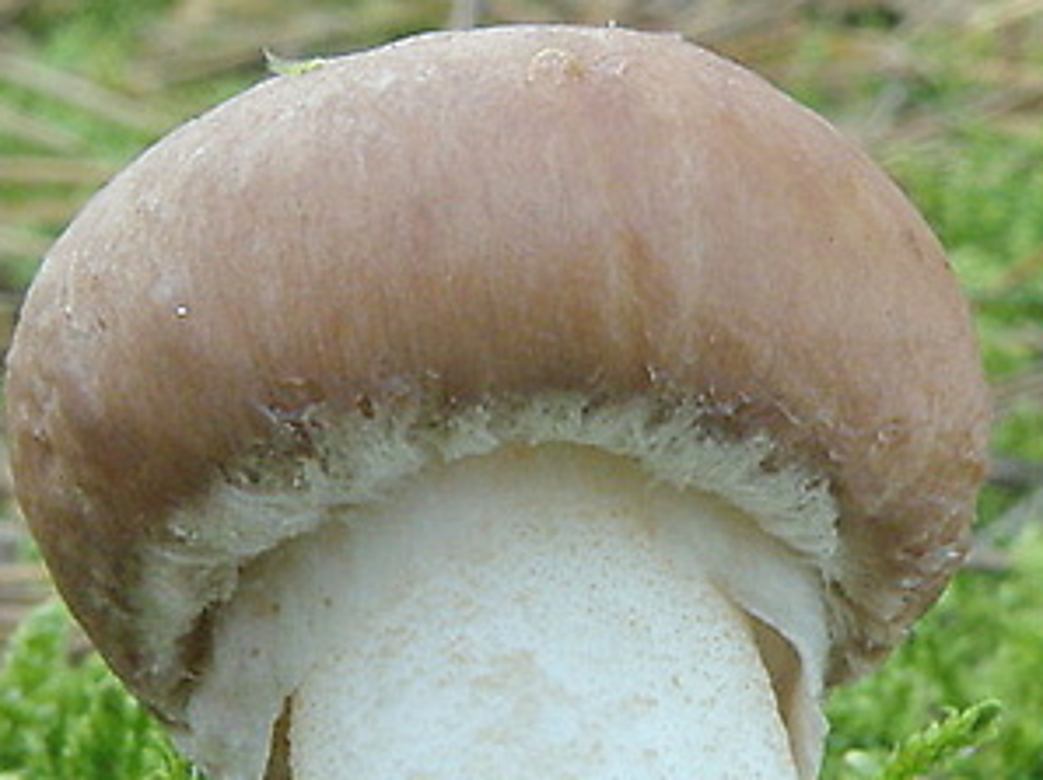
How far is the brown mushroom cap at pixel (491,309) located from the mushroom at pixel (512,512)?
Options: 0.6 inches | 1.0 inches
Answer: 0.6 inches
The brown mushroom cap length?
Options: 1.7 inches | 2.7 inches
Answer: 1.7 inches
